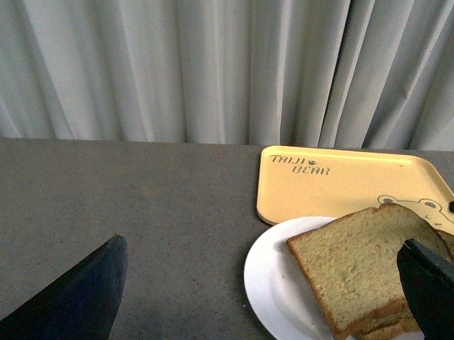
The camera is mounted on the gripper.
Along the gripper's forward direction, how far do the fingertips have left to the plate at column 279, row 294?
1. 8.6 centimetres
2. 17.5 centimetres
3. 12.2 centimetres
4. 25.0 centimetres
2.
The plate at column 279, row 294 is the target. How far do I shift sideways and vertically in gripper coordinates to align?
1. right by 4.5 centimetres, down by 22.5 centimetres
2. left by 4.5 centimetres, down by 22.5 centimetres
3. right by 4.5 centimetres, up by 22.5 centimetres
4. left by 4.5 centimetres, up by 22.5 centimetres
1.
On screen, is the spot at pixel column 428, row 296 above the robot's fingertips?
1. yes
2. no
2.
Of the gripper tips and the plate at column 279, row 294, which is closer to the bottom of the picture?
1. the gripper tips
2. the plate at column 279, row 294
2.
